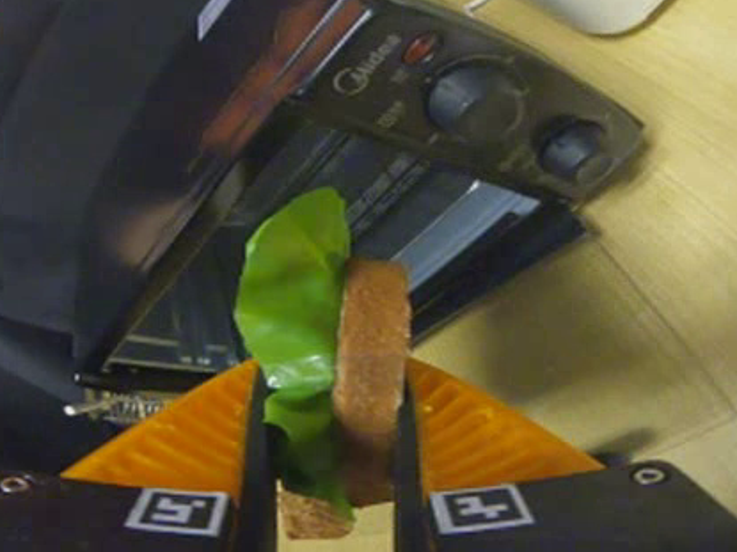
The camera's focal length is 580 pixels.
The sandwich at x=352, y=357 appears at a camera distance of 4.9 inches.
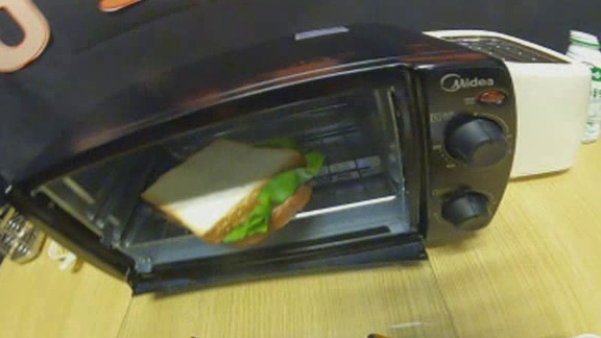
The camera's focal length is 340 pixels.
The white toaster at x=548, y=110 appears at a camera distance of 10.3 inches.
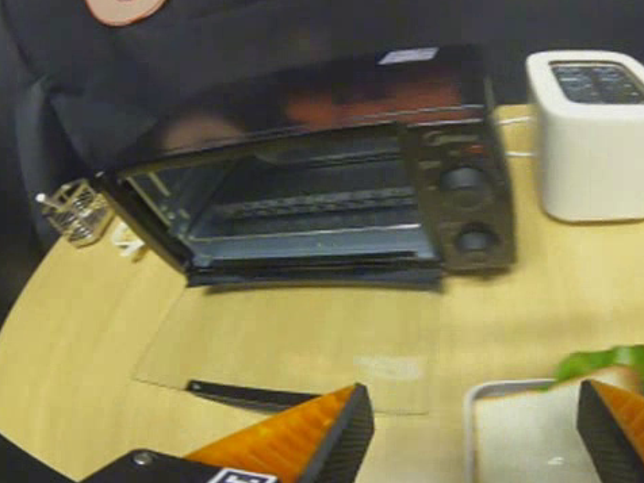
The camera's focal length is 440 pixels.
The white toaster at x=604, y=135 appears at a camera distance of 12.3 inches.
